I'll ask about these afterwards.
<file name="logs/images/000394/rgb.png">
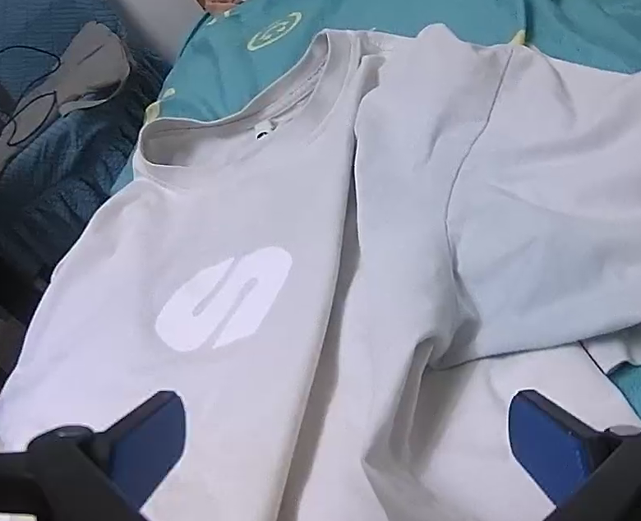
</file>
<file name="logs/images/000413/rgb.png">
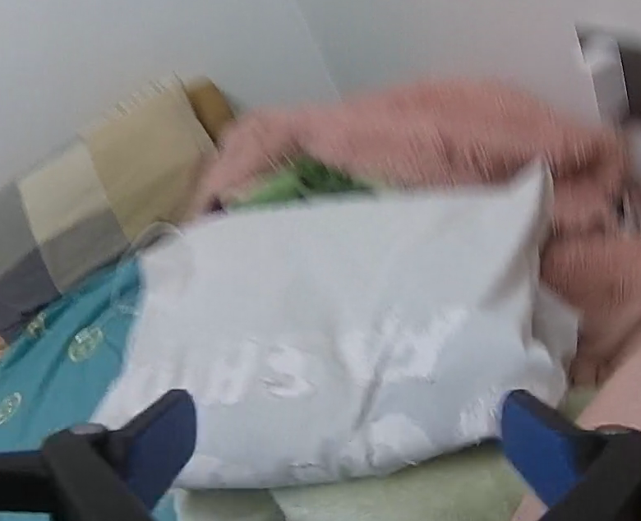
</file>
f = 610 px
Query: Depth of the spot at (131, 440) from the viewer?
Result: about 9.8 cm
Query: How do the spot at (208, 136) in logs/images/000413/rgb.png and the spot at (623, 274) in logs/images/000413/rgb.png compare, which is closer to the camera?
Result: the spot at (623, 274) in logs/images/000413/rgb.png
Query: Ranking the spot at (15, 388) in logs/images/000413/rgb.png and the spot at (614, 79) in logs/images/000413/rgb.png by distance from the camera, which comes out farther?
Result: the spot at (15, 388) in logs/images/000413/rgb.png
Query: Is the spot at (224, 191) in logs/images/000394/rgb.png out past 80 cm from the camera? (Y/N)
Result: N
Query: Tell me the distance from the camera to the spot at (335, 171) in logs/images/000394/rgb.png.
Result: about 34.7 cm
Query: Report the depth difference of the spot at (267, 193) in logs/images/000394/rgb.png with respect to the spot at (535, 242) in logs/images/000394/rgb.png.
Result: about 14.5 cm
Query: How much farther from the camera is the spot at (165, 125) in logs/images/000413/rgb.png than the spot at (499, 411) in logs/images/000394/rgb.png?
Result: 95.1 cm
